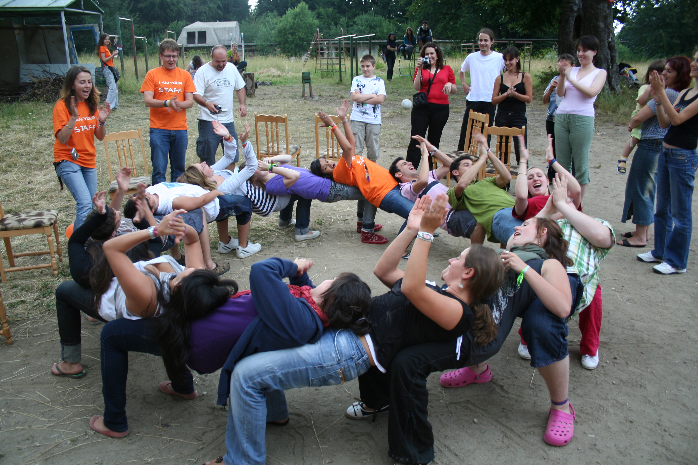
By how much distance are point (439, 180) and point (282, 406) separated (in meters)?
4.61

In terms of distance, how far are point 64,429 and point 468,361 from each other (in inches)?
92.6

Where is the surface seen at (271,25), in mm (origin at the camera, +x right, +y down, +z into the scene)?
(-8208, -21849, 49625)

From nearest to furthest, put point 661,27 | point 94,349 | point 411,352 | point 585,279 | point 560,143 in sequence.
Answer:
1. point 411,352
2. point 585,279
3. point 94,349
4. point 560,143
5. point 661,27

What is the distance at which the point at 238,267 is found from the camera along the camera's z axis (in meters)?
4.83

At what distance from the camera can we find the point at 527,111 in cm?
1326

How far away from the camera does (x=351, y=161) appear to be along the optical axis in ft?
17.1

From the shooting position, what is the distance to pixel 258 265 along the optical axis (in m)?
2.24

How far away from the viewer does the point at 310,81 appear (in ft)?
55.7

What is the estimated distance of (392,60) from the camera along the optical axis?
19750 millimetres

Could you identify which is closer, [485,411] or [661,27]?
[485,411]

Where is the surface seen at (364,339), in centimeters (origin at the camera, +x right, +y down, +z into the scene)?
(8, 54, 237)

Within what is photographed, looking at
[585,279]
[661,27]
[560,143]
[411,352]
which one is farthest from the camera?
[661,27]

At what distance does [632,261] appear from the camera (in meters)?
4.75

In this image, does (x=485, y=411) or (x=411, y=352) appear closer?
(x=411, y=352)

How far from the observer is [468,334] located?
96.3 inches

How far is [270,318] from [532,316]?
144 centimetres

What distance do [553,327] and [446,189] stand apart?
2.64 m

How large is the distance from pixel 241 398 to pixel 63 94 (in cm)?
392

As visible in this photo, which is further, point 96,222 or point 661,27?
point 661,27

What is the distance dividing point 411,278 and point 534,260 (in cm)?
87

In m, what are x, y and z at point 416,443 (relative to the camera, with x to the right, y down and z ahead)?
(0.34, 1.06, 2.36)

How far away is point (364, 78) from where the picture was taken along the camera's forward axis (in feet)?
23.5
